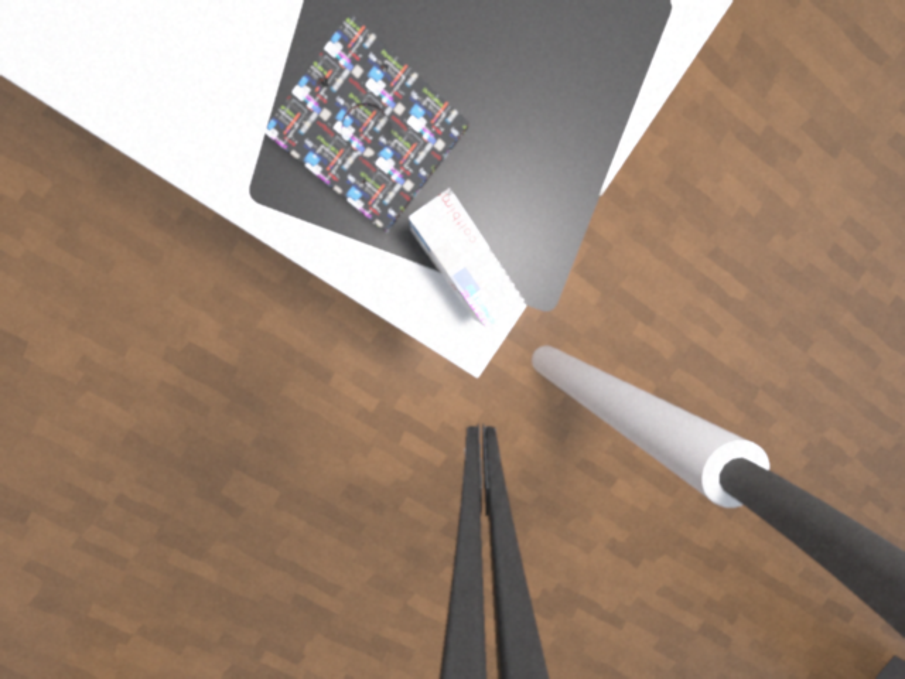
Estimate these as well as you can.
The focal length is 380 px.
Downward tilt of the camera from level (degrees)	80
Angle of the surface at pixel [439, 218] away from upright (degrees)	90
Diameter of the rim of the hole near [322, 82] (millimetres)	11
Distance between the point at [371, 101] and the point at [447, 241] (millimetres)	173
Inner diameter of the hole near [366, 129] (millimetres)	51
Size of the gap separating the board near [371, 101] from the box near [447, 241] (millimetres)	18
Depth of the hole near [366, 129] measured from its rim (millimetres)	8
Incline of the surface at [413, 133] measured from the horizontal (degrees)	0
